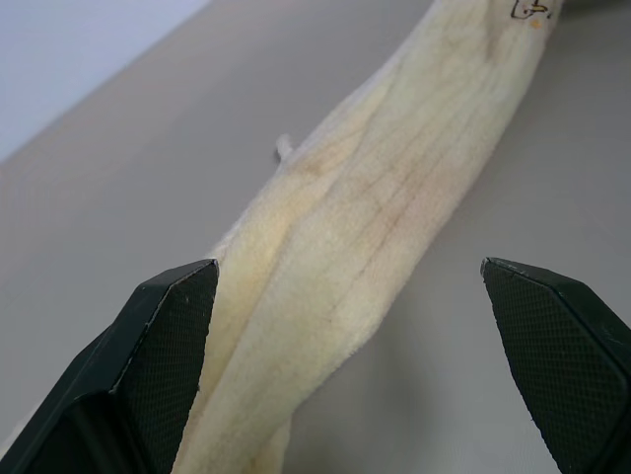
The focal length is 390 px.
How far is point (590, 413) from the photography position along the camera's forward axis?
0.06m

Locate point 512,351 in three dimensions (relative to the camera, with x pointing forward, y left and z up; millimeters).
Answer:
(91, -46, -27)

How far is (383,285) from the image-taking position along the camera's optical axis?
6.07 inches

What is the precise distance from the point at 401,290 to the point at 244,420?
7.5 cm

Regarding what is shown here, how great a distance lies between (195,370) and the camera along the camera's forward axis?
0.287 feet

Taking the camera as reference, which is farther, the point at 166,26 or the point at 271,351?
the point at 166,26

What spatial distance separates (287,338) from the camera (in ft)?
0.48

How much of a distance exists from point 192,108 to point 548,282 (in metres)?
0.33

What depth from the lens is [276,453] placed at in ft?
0.44

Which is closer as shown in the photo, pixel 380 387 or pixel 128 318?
pixel 128 318

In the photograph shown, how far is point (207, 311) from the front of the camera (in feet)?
0.32

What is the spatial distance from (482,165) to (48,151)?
40.6 cm

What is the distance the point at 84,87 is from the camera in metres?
0.45

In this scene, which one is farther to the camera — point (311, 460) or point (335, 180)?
point (335, 180)

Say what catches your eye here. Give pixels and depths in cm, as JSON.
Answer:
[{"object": "cloth", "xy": [375, 218], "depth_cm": 16.6}]

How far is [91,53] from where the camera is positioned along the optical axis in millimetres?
444

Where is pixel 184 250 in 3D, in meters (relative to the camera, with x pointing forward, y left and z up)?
(0.219, 0.074, -0.007)
